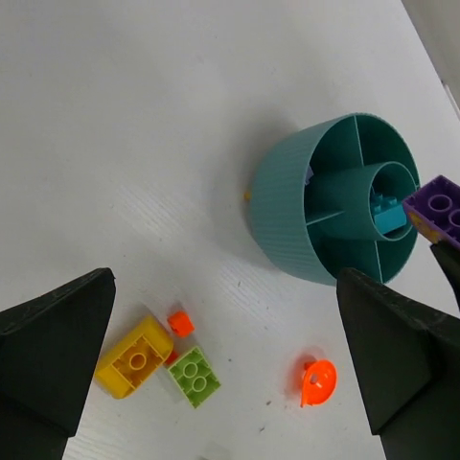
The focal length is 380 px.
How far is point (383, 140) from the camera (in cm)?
34.1
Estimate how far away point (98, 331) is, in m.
0.135
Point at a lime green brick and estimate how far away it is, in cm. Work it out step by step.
Pixel: (193, 374)
Opposite edges: (180, 388), (210, 366)
Span in the image = √((210 − 180)² + (388 − 366)²) = 37 px
Actual span ≈ 3.1 cm
Distance from the camera = focal length × actual span / span in the image = 380 × 3.1 / 37 = 31.8 cm
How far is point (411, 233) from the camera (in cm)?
35.0
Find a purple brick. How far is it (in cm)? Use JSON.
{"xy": [442, 210], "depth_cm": 22.5}
